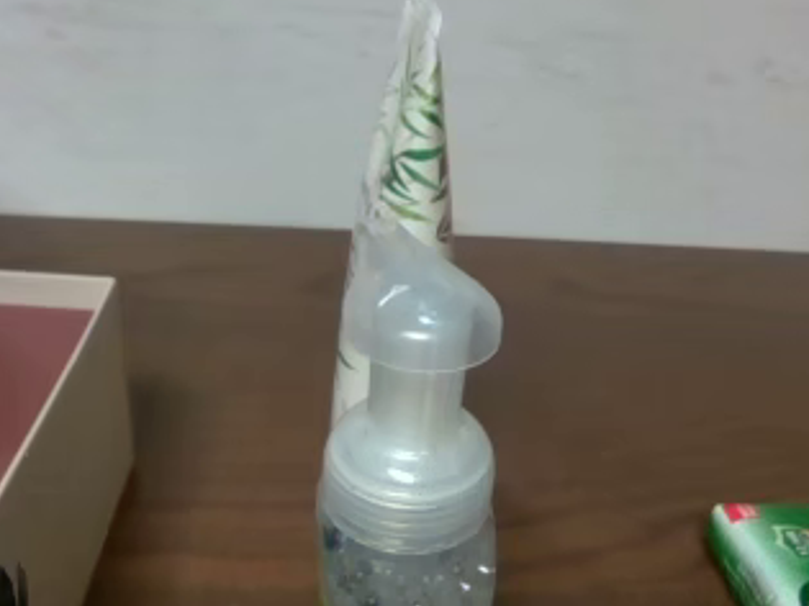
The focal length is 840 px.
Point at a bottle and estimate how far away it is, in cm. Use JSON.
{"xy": [404, 496], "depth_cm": 18.4}
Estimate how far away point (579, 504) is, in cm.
37.9
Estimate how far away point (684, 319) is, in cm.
54.1
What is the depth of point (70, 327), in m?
0.33
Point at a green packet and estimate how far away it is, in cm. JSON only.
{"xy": [792, 558], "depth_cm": 31.8}
